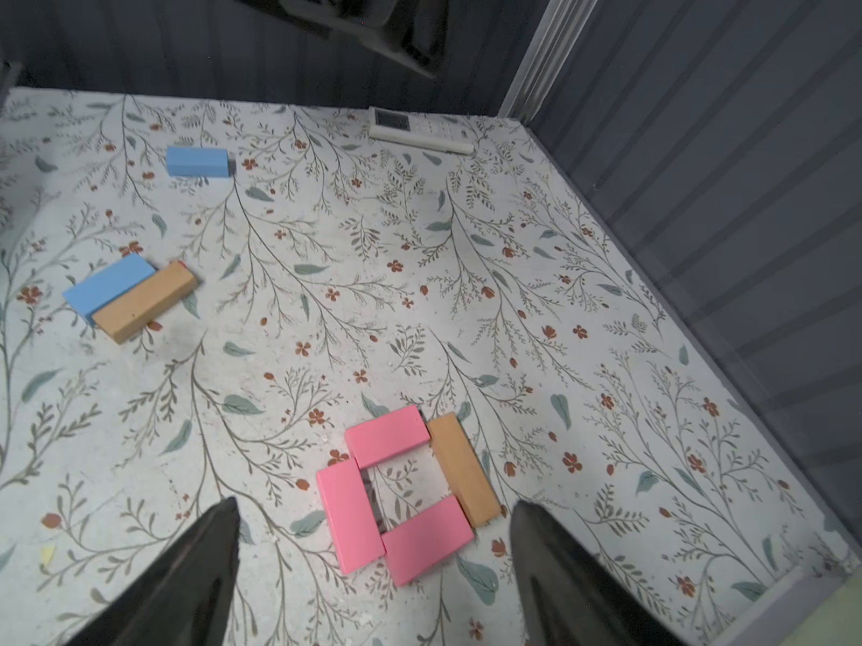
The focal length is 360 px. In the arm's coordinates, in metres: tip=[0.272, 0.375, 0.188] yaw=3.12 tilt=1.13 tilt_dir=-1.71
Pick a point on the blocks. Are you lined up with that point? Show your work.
Blocks: at (386, 446)
Where the gripper would land if it went straight down: (316, 575)
Offset right in the picture ≈ 0.041 m
Offset up in the picture ≈ 0.076 m
Picture right, in the arm's axes = (cos(yaw), sin(yaw)) = (cos(3.12), sin(3.12)) = (-1.000, 0.022)
Picture up, in the arm's axes = (-sin(yaw), cos(yaw)) = (-0.022, -1.000)
Move = offset right × picture right + offset up × picture up = 0.041 × (-1.000, 0.022) + 0.076 × (-0.022, -1.000) = (-0.043, -0.075) m
New position = tip + move = (0.272, 0.375) + (-0.043, -0.075) = (0.229, 0.300) m
Length of the move = √((-0.043)² + (-0.075)²) = 0.086 m
Lined up (within 0.02 m)? 0.086 ≥ 0.02, so no
